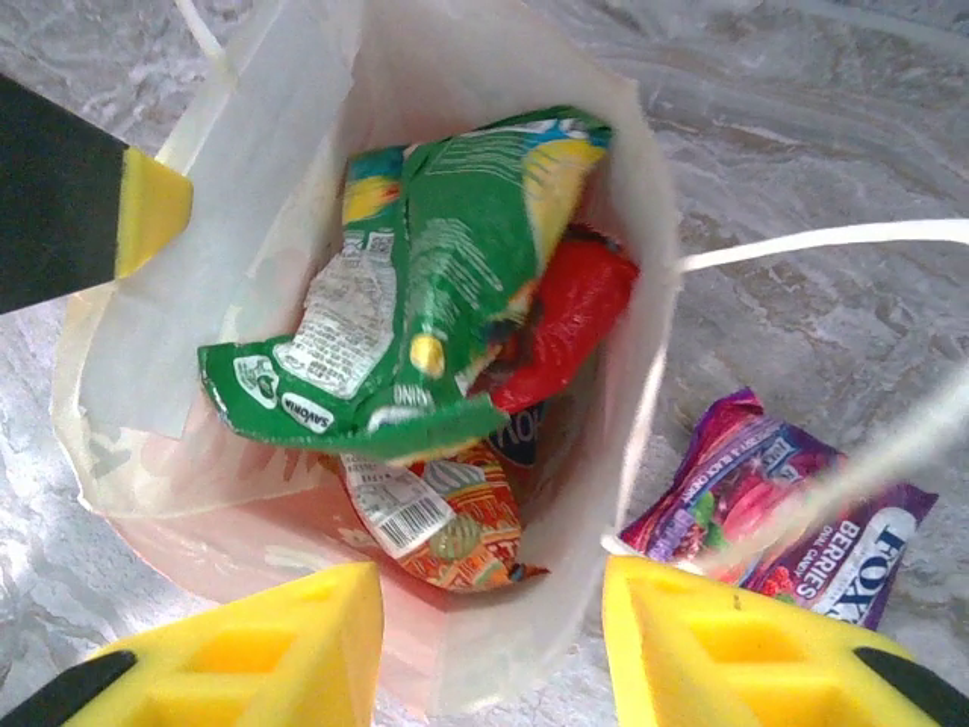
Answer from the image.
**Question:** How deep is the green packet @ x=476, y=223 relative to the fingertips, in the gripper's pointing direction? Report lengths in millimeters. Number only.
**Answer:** 118

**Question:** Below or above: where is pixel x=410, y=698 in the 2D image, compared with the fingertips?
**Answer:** below

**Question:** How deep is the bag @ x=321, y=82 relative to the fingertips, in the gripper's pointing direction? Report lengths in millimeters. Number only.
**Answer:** 172

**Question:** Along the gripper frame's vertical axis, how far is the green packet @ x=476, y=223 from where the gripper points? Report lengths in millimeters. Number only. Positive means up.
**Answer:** 32

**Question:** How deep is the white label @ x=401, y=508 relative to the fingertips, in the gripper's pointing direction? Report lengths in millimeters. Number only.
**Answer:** 109

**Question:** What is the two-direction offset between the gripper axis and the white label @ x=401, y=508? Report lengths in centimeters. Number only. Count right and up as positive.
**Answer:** -3.2, -7.2

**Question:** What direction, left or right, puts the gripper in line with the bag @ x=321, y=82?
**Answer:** left

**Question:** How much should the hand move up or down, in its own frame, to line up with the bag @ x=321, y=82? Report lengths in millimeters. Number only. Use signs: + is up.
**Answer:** 73

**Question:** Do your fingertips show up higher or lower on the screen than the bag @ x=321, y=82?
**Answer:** lower

